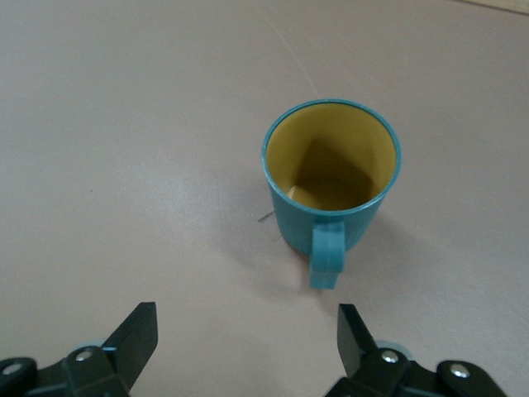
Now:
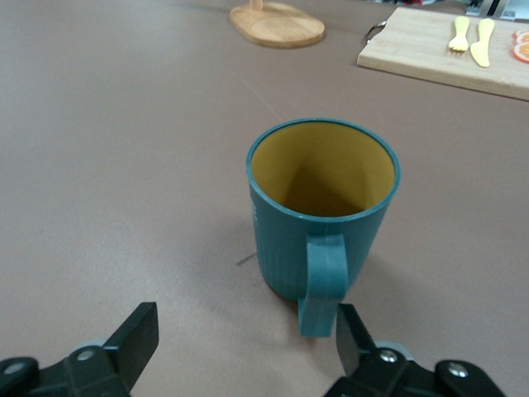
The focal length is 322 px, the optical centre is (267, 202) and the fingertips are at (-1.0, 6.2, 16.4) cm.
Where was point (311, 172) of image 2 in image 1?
[323, 144]
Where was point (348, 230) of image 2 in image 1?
[348, 217]
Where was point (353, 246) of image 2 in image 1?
[354, 225]
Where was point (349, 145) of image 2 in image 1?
[357, 124]
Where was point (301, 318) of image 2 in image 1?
[310, 274]
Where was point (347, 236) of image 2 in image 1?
[348, 221]
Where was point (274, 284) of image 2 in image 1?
[290, 242]
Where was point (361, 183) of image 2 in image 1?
[369, 155]
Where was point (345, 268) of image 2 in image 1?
[343, 249]
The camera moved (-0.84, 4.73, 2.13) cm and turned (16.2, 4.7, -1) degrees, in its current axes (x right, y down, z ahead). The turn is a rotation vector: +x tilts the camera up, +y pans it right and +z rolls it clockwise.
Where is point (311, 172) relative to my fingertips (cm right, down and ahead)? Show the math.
Match in image 1: (323, 144)
Lens distortion: small
Without the rotation = (323, 144) rotated by (-16.2, -4.7, 1) degrees = (296, 237)
Parallax in y = 237 - 172 = 65 px
Pixels from centre = 237 - 202 = 35 px
Depth = (focal length · move down - pixels from centre · move ahead) / parallax = (322 · 4.73 - 35 · 2.13) / 65 = (1523.06 - 74.55) / 65 = 1448.51 / 65 = 22.3 cm
Right of the camera = (x - centre x) · depth / focal length = (311 - 267) · 22.3 / 322 = 3.0 cm
Down from the camera = (y - centre y) · depth / focal length = (172 - 202) · 22.3 / 322 = -2.1 cm
From the fingertips = (right, down, depth) - fingertips = (3.0, -2.1, 22.3) - (-1.0, 6.2, 16.4) = (4.0, -8.3, 5.9) cm
Would the fingertips close on that exact spot? no
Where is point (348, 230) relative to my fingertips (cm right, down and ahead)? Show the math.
Match in image 1: (348, 217)
Lens distortion: small
Without the rotation = (348, 217) rotated by (-16.2, -4.7, 1) degrees = (323, 312)
Parallax in y = 312 - 230 = 82 px
Pixels from centre = 312 - 202 = 110 px
Depth = (focal length · move down - pixels from centre · move ahead) / parallax = (322 · 4.73 - 110 · 2.13) / 82 = (1523.06 - 234.3) / 82 = 1288.76 / 82 = 15.7 cm
Right of the camera = (x - centre x) · depth / focal length = (348 - 267) · 15.7 / 322 = 3.9 cm
Down from the camera = (y - centre y) · depth / focal length = (230 - 202) · 15.7 / 322 = 1.4 cm
From the fingertips = (right, down, depth) - fingertips = (3.9, 1.4, 15.7) - (-1.0, 6.2, 16.4) = (4.9, -4.8, -0.7) cm
Would the fingertips close on that exact spot? no
